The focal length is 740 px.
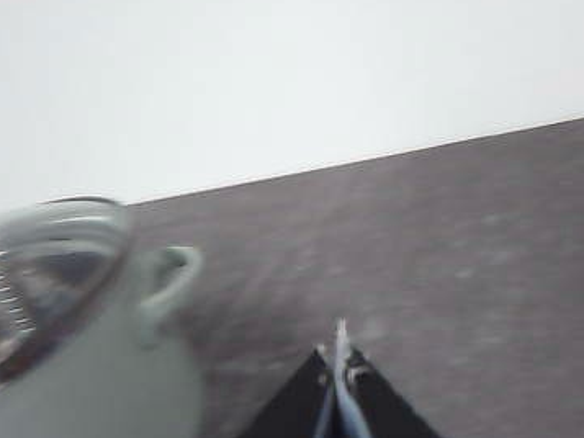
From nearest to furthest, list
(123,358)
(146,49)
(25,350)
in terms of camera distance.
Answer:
(25,350) → (123,358) → (146,49)

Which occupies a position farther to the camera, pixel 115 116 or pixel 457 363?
pixel 115 116

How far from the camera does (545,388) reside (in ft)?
1.36

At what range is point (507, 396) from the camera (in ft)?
1.38

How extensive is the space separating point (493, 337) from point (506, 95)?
1.169 feet

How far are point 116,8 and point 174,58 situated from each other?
0.254 feet

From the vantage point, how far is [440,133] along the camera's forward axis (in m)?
0.79

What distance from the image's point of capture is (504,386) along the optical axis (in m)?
0.43

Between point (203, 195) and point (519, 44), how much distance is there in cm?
40.0

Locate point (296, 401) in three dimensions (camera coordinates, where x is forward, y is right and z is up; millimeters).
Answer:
(105, 1, -26)

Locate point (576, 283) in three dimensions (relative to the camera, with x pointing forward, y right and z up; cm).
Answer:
(49.4, 19.4, -4.4)

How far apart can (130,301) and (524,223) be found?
0.34 meters

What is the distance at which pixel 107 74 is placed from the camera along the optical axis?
85.3cm

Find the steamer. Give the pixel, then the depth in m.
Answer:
[44,391], 0.354 m

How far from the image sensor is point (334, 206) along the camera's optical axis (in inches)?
29.15

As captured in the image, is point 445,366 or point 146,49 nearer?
point 445,366

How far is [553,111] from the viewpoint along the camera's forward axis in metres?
0.75

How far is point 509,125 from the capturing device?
2.511 feet
